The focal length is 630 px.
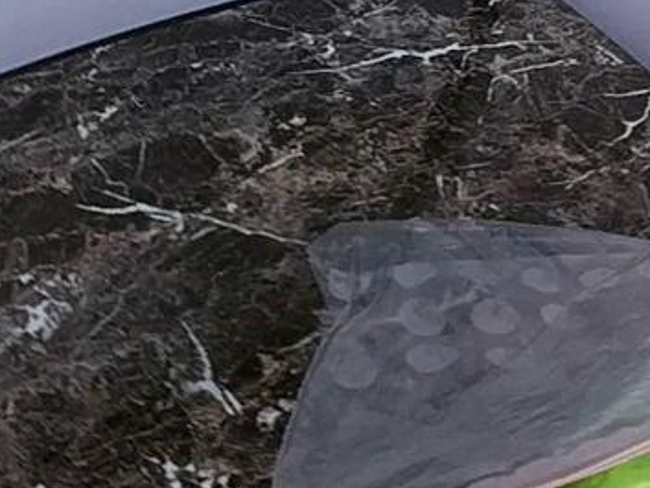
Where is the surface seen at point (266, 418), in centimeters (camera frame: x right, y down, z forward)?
(-3.6, 10.5, 37.1)

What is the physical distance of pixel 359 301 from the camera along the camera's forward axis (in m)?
0.429

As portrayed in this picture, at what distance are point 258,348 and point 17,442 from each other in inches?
6.41

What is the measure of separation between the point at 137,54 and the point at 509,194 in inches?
13.87

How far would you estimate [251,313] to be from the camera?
0.410 meters

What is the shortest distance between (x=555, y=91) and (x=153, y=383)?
487 mm

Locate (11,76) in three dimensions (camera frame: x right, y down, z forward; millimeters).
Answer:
(-281, -148, 505)

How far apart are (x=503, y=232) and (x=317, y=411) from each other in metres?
0.212

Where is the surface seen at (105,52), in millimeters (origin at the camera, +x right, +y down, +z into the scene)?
(-202, -175, 538)

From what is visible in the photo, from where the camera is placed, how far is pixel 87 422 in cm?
34.8

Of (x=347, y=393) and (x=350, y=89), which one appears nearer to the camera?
(x=347, y=393)

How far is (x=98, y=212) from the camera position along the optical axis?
0.435 meters

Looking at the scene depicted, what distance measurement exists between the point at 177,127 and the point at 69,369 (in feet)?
0.719

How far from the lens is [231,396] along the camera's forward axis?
14.74 inches

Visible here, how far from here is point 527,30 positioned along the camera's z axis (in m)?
0.678

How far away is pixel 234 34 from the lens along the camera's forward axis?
0.578 m

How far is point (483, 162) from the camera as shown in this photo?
530 millimetres

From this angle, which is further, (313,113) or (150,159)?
(313,113)

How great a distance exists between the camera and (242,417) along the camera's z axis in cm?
36.8

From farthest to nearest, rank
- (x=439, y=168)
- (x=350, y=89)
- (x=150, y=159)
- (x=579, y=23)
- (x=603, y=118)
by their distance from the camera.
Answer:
(x=579, y=23)
(x=603, y=118)
(x=350, y=89)
(x=439, y=168)
(x=150, y=159)

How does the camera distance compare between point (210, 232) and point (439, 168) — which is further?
point (439, 168)

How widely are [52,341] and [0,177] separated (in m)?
0.149

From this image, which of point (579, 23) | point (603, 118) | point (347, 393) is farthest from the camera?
point (579, 23)
